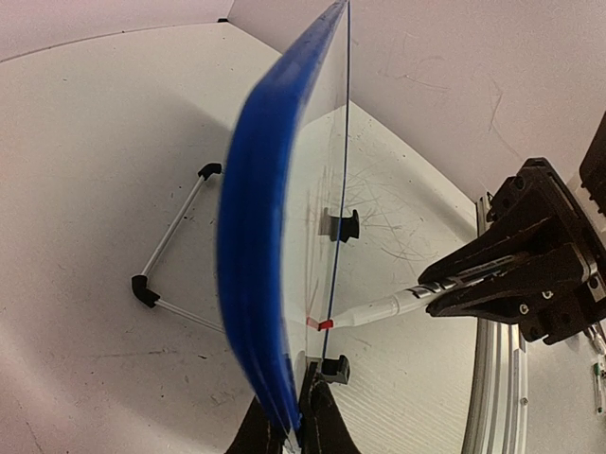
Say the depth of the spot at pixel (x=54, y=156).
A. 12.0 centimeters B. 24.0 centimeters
B.
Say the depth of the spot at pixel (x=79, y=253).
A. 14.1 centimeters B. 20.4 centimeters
B.
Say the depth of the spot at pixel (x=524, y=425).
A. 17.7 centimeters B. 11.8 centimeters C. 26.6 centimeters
C.
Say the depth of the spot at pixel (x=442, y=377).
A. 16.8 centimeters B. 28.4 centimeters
B.
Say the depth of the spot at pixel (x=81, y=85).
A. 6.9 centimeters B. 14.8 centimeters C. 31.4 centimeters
C.
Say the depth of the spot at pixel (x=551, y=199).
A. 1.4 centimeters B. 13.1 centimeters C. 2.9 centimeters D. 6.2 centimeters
B.
